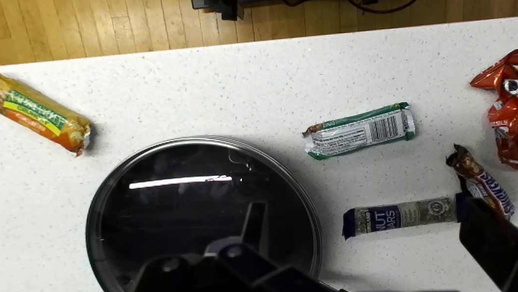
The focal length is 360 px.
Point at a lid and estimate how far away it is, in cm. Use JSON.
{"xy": [174, 197], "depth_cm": 47.0}
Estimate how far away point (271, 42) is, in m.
0.416
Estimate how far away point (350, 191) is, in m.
0.475
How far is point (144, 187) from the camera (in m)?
0.458
